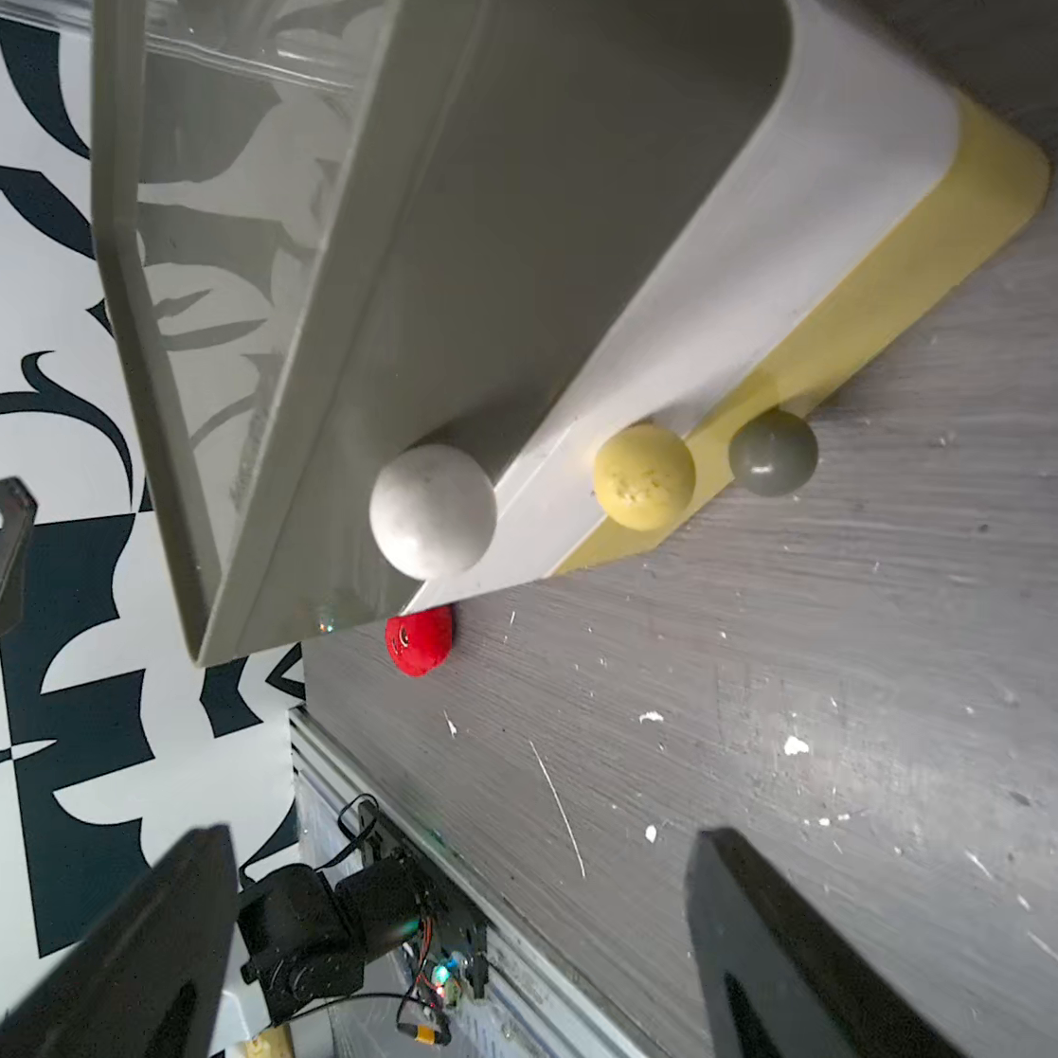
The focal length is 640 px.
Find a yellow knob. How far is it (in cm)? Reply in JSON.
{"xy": [640, 463], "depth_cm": 17.8}
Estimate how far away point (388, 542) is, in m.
0.138
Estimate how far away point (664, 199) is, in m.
0.111
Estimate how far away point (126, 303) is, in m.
0.265
